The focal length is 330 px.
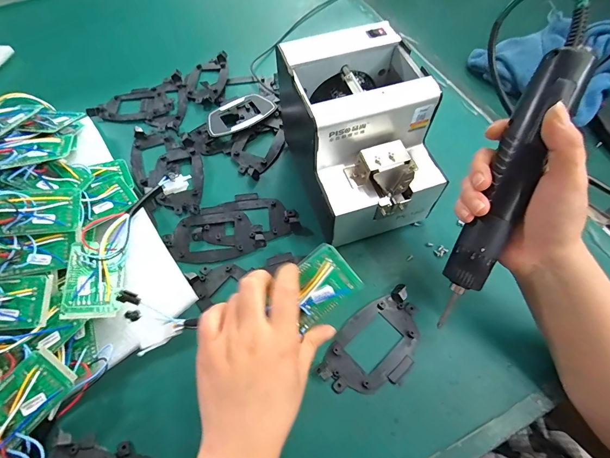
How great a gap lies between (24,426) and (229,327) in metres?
0.211

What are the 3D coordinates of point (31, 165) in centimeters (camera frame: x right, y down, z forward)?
(-29.8, -6.9, 35.4)

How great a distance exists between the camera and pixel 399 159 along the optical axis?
313 mm

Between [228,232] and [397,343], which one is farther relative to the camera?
[228,232]

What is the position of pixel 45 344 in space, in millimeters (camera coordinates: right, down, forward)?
(-244, 108, 306)

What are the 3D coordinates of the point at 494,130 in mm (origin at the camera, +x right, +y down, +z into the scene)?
(157, -82, 270)

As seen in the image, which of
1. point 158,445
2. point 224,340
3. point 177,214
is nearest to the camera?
point 224,340

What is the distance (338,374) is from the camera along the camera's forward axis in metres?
0.315

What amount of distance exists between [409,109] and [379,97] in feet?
0.102

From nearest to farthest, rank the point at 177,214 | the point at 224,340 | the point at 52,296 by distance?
the point at 224,340, the point at 52,296, the point at 177,214

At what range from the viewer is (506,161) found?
25.9 cm

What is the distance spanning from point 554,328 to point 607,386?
59 mm

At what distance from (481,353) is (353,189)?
0.209 metres

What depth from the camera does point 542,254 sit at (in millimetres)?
257

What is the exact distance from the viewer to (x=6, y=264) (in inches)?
12.66

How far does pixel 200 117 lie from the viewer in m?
0.495

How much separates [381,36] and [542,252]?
25.6cm

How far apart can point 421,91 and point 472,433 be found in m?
0.316

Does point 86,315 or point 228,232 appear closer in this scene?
point 86,315

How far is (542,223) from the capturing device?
250 mm

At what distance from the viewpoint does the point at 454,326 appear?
0.335m

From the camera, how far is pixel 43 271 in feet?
1.080

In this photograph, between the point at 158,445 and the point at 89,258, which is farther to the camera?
the point at 89,258
